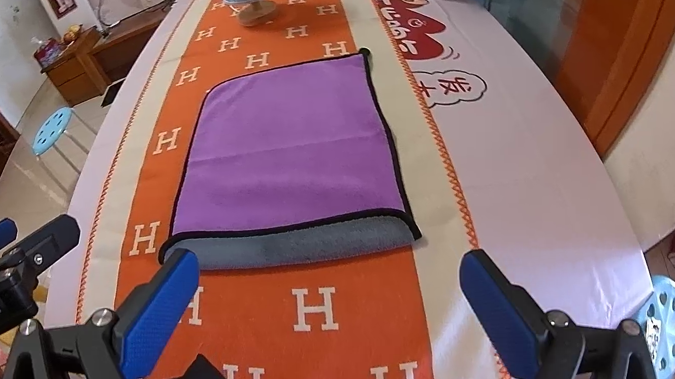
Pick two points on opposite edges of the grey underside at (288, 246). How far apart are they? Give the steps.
Physical span ≈ 3.6 cm
Endpoints: (287, 231), (291, 264)
Apparent span = √((291 − 287)² + (264 − 231)²) = 33 px
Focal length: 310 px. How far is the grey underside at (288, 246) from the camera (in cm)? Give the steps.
Distance from the camera = focal length × physical span / apparent span = 310 × 3.6 / 33 = 33.8 cm
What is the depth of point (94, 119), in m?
1.836
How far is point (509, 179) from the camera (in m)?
0.343
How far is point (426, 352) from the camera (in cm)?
24.4
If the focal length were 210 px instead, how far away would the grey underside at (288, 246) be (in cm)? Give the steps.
Distance from the camera = focal length × physical span / apparent span = 210 × 3.6 / 33 = 22.9 cm
